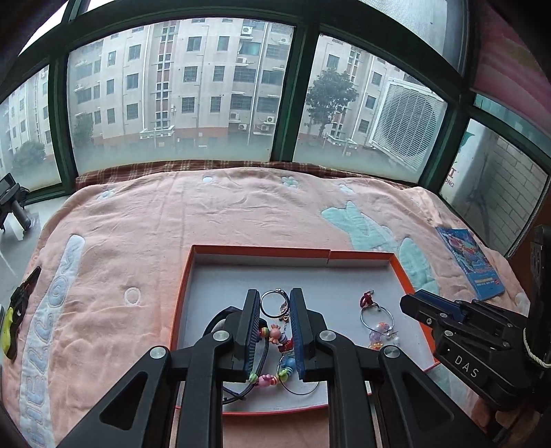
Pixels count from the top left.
Along the camera's viewing axis, the spot at x=125, y=350 is 16.0 cm out.
The distance between the camera and the spot at x=246, y=123 comes out to 45.0 cm.
From the camera's viewpoint, the closer of the spot at x=197, y=148 and the spot at x=196, y=210 is the spot at x=196, y=210.
The vector from the spot at x=246, y=123 to the spot at x=196, y=210 has a length of 25.7 cm.
As far as I can tell, the spot at x=272, y=286 is 26.1 cm from the camera.
The direct distance between the spot at x=272, y=286 and the spot at x=197, y=283 works out to 9.5 cm.
